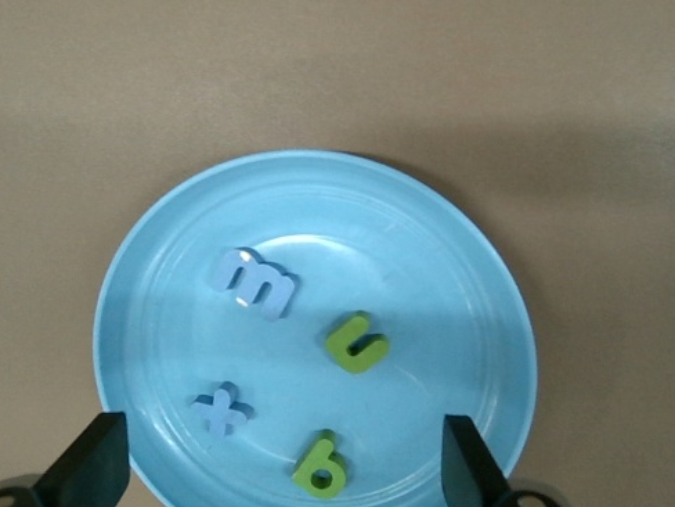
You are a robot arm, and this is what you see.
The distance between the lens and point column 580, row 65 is 0.224 m.
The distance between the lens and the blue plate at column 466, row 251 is 0.227 m.
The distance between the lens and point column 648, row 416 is 0.252 m.
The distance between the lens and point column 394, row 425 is 0.262 m.
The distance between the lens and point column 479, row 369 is 0.247 m.
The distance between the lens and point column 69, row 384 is 0.286 m.
